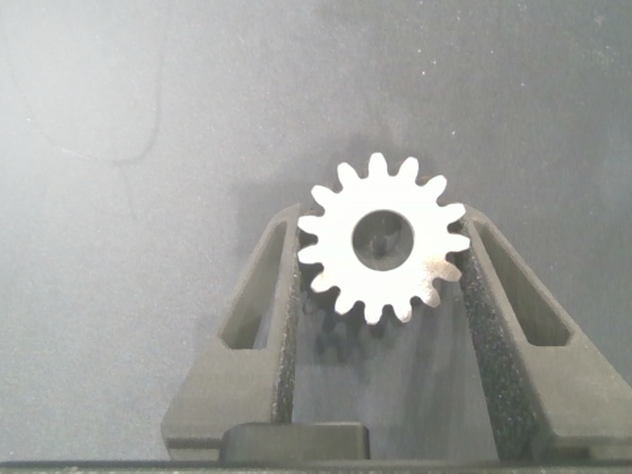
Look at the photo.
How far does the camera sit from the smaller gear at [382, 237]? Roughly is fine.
5 inches
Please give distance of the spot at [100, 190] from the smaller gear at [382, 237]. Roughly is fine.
3 inches
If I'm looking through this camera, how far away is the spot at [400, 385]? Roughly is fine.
5 inches
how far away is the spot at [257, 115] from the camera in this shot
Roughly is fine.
5 inches
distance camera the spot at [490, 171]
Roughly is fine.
5 inches
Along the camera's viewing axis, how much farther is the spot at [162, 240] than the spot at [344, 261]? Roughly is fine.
1 inch
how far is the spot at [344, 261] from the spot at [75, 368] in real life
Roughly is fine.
4 inches
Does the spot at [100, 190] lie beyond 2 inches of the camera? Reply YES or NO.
YES
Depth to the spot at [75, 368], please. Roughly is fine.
5 inches
